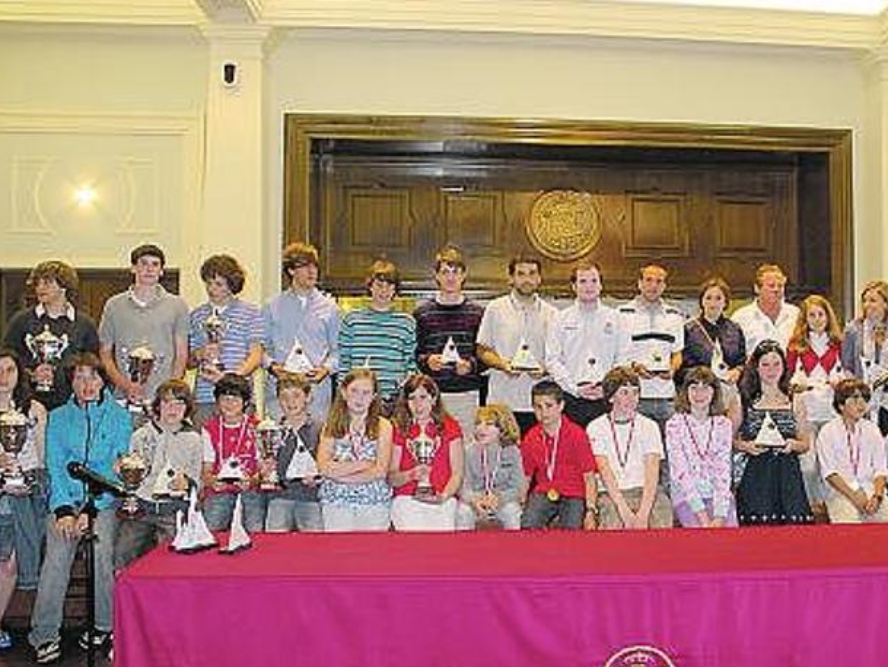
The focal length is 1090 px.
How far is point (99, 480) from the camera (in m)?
4.016
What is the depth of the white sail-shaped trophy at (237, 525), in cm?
402.3
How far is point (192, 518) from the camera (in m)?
4.008
